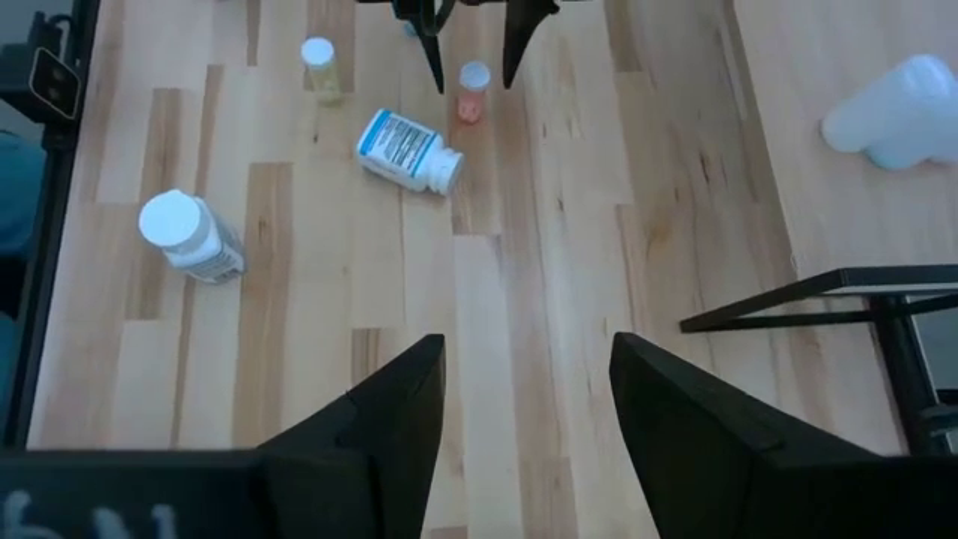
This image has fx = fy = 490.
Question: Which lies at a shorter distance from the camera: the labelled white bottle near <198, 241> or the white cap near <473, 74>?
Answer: The labelled white bottle.

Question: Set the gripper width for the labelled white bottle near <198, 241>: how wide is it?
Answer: 45 mm.

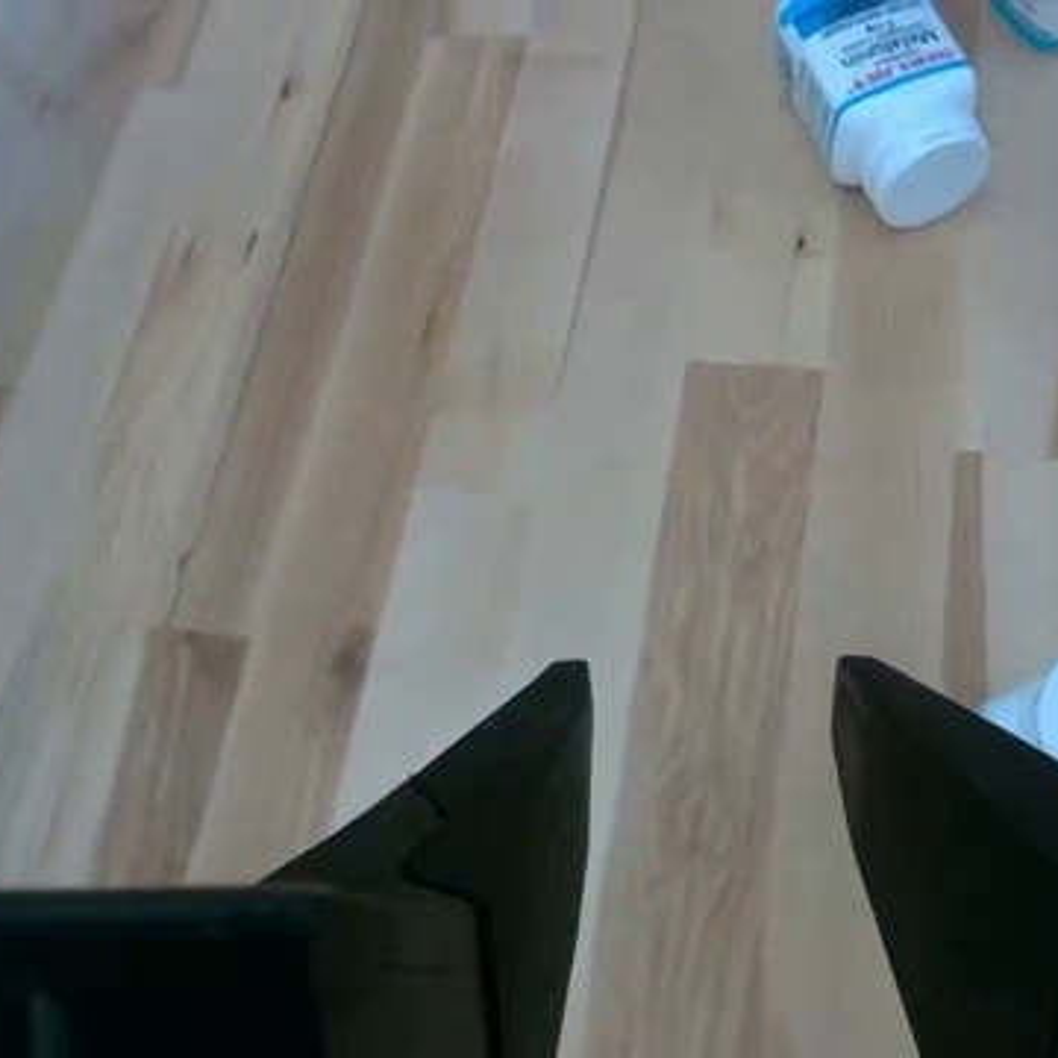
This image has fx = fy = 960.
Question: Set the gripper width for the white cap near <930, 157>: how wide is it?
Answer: 40 mm.

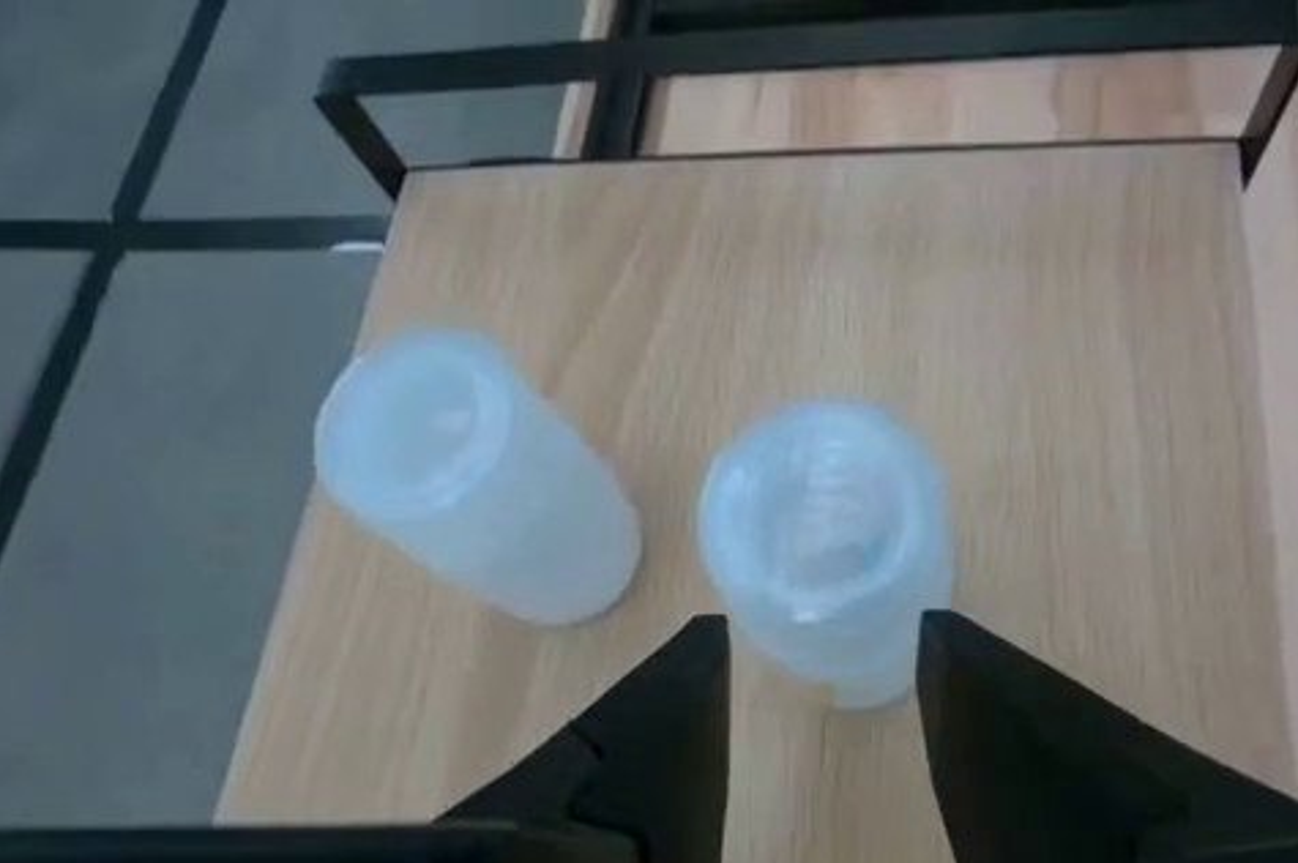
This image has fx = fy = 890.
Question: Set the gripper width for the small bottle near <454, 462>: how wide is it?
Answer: 31 mm.

